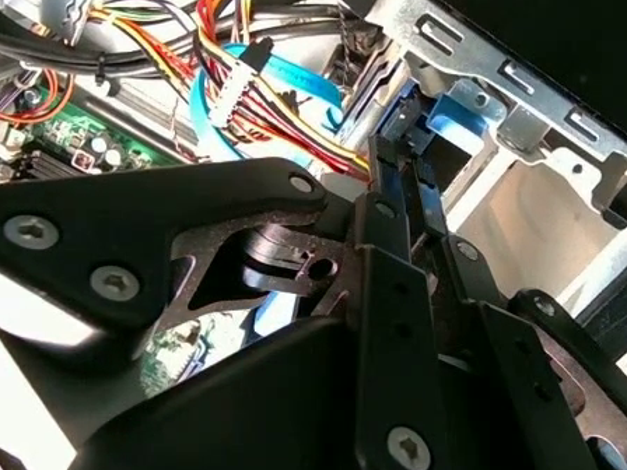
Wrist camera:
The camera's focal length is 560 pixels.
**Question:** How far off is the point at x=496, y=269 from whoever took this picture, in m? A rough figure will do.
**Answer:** Approx. 0.26 m.

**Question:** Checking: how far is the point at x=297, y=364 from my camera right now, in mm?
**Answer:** Approx. 80 mm.

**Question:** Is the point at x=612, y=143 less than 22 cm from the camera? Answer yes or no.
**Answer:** Yes.

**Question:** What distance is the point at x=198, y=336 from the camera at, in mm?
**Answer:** Approx. 381 mm.

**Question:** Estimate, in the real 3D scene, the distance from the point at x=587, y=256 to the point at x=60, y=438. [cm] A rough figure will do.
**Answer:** Approx. 16 cm.

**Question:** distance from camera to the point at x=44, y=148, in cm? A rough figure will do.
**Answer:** Approx. 33 cm.

